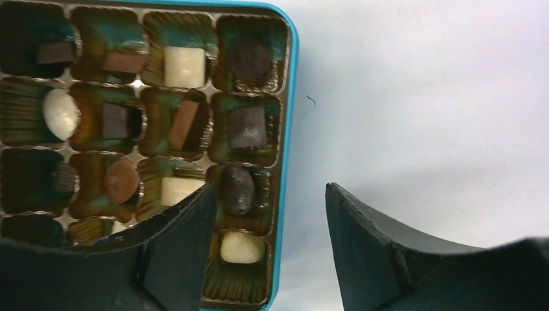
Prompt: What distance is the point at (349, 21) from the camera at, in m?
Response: Estimated at 0.204 meters.

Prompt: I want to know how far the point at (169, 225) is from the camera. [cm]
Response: Somewhere near 8.7 centimeters.

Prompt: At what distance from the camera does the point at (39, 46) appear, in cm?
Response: 18.0 centimeters from the camera.

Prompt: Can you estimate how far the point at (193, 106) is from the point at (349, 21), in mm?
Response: I'd say 129 millimeters.

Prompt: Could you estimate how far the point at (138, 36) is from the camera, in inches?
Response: About 7.2 inches.

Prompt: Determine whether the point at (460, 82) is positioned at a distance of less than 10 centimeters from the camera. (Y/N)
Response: N

